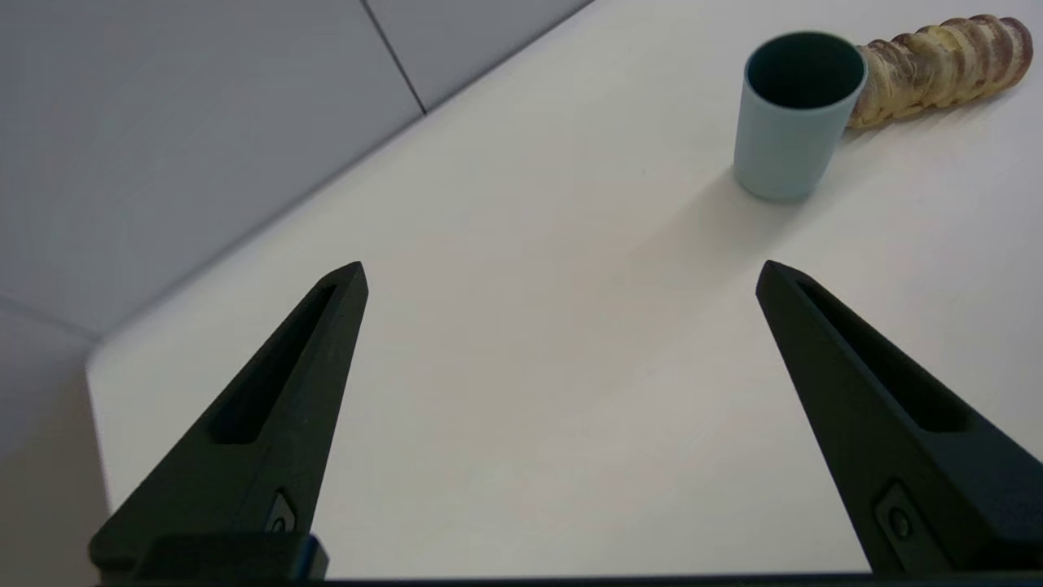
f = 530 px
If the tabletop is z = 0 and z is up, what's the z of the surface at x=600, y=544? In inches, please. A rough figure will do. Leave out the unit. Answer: 0
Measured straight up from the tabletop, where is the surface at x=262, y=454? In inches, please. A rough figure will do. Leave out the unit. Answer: 12
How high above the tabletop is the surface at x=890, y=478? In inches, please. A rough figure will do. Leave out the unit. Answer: 11
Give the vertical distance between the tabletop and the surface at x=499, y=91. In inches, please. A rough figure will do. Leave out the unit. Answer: 0
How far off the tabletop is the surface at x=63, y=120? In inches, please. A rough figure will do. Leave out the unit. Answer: 7
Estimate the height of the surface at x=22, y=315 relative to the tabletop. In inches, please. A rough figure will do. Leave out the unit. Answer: 3
